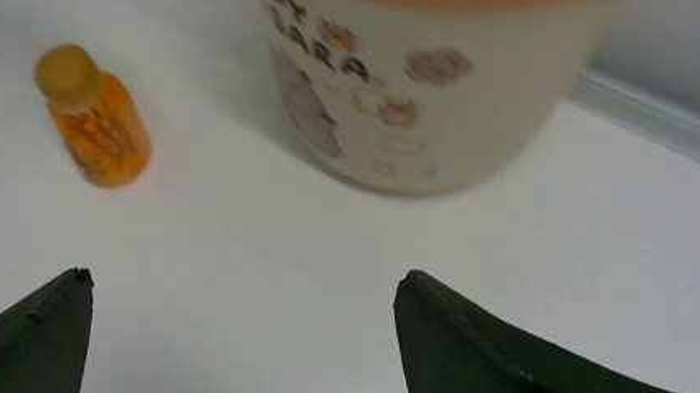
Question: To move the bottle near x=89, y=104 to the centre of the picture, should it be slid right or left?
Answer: right

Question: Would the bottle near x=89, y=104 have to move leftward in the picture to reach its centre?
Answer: no

